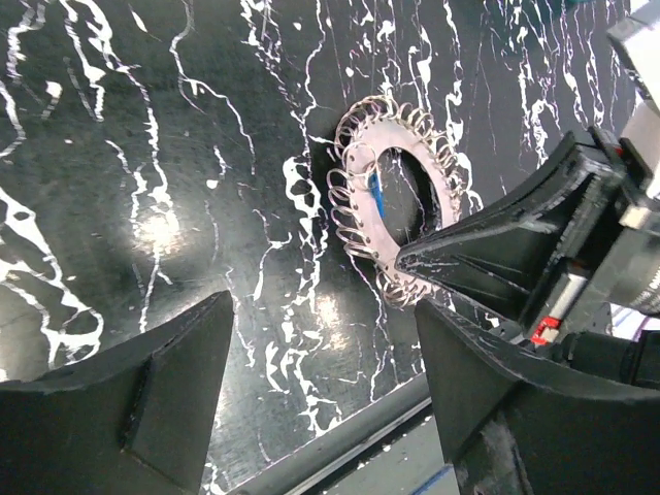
(1) What's the distance between the surface at (339, 401) and the surface at (145, 454), in centimetres? Use a full sentence.
Solution: A string stretched from the surface at (339, 401) to the surface at (145, 454) would measure 24.4 centimetres.
(2) Based on this photo, what's the distance between the surface at (271, 354) and the surface at (85, 406), in centimetres? Use a full sentence.
Solution: The real-world distance between the surface at (271, 354) and the surface at (85, 406) is approximately 22.0 centimetres.
(3) Depth comparison between the surface at (85, 406) and the surface at (182, 450): which is farther? Use a full sentence.
Solution: Comparing the surface at (85, 406) with the surface at (182, 450), the object at greater depth is the surface at (182, 450).
(4) What's the z-distance of the surface at (431, 25) from the camera, in centimetres? Use a full sentence.
Solution: As far as I can tell, the surface at (431, 25) is 34.1 centimetres from the camera.
